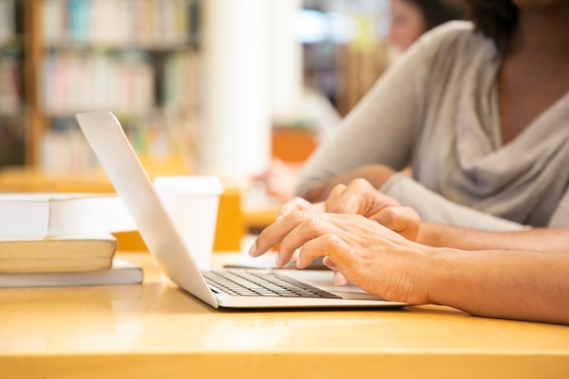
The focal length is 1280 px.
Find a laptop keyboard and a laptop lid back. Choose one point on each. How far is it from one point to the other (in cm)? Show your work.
Laptop keyboard: at (263, 284), depth ≈ 134.0 cm
Laptop lid back: at (144, 203), depth ≈ 129.3 cm
Offset across the image ≈ 14.7 cm
Depth offset = 134.0 − 129.3 = 4.7 cm
Total distance = √(offset across the image² + depth offset²) = √(14.7² + 4.7²) = 15.4 cm
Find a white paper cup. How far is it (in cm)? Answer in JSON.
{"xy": [193, 211], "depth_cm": 153.6}
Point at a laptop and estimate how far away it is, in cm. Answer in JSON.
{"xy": [180, 254], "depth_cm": 125.9}
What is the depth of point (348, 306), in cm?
125.7
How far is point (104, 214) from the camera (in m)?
1.466
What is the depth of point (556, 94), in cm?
178.2
